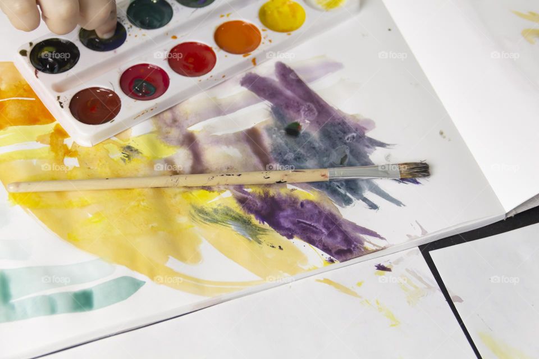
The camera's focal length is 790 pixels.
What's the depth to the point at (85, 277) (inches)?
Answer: 13.6 in
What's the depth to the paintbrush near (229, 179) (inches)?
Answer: 14.2 in
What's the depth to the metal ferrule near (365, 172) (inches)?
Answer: 14.4 in
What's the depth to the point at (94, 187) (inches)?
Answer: 14.0 in
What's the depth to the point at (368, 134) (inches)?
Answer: 14.9 in
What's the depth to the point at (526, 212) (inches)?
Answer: 14.5 in
